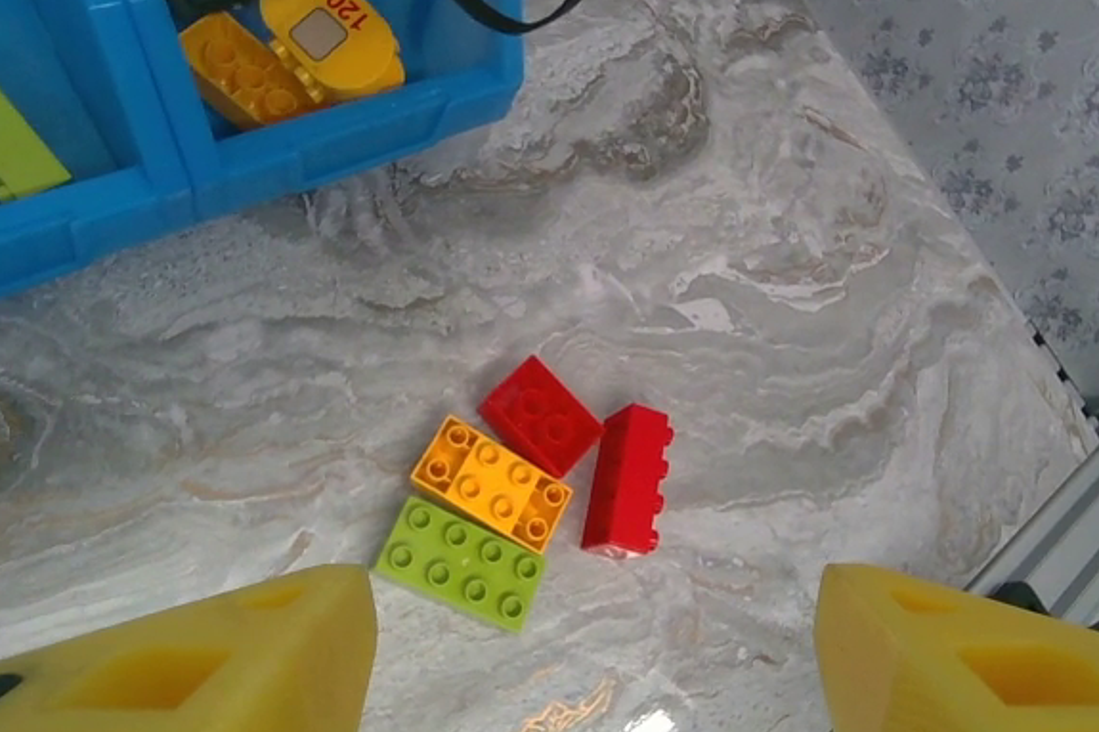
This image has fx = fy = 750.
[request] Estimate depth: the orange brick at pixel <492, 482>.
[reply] About 31.4 centimetres
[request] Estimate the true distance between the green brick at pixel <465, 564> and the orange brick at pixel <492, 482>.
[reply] About 3.5 centimetres
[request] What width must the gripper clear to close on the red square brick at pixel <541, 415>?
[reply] About 4.8 centimetres
